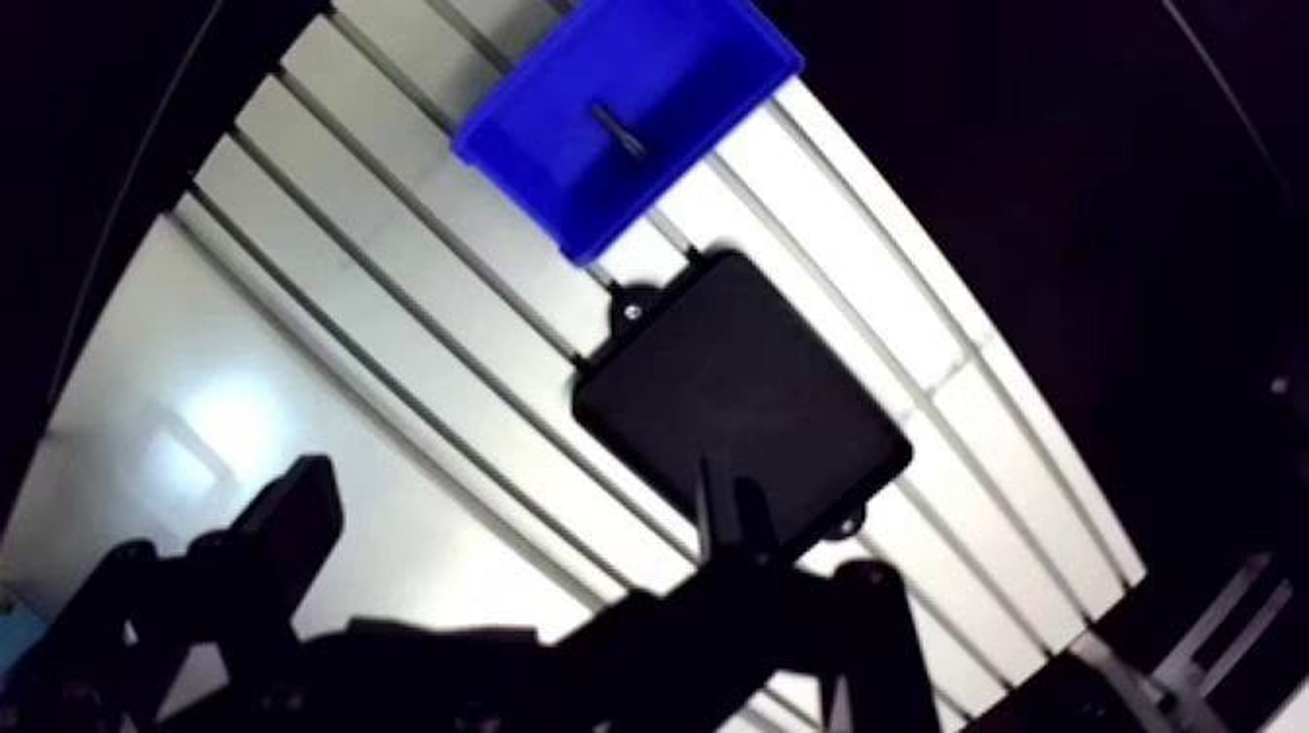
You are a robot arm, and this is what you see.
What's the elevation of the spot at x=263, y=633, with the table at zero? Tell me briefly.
Its height is 14.6 inches.
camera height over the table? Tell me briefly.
It's 18.0 inches up.
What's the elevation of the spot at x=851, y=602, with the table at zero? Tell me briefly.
It's 14.4 inches up.
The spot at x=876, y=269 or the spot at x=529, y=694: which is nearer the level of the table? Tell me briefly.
The spot at x=876, y=269 is lower.
